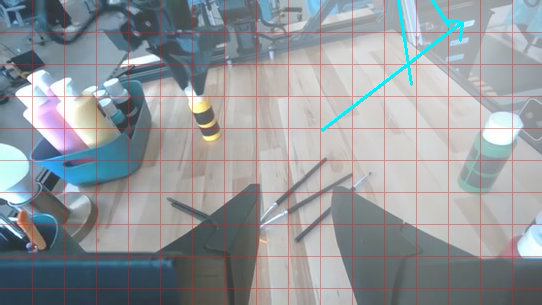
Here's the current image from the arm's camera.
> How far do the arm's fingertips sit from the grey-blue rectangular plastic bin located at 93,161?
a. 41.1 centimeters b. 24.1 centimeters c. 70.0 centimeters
a.
